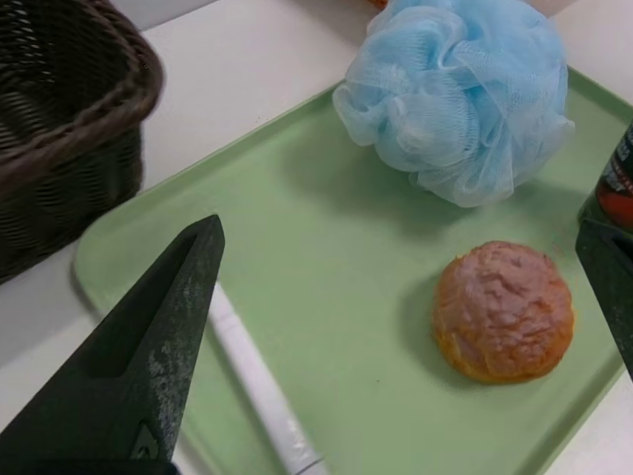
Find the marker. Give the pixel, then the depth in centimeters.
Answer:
(270, 392), 23.8 centimeters

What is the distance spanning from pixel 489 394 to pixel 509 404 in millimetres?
11

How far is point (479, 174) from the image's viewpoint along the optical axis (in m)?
0.248

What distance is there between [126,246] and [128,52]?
113 mm

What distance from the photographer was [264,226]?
0.309 metres

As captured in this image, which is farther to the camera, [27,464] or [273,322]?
[273,322]

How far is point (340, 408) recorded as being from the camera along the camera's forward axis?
0.805ft

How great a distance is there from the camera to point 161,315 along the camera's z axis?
0.088 m

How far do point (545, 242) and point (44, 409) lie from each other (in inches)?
11.59

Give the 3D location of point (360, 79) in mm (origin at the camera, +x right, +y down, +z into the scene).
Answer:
(24, -84, 256)

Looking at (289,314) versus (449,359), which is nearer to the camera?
(449,359)

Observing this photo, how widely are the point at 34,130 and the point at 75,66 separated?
62 millimetres

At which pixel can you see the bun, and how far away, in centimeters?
(503, 312), 21.2 centimeters

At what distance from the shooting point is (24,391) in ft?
0.851

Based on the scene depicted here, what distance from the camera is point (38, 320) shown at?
11.05 inches

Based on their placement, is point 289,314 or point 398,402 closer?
point 398,402

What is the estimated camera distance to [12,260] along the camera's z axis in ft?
0.914

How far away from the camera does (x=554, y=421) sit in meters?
0.237

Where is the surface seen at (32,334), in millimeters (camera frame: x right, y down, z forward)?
(-156, 54, 276)
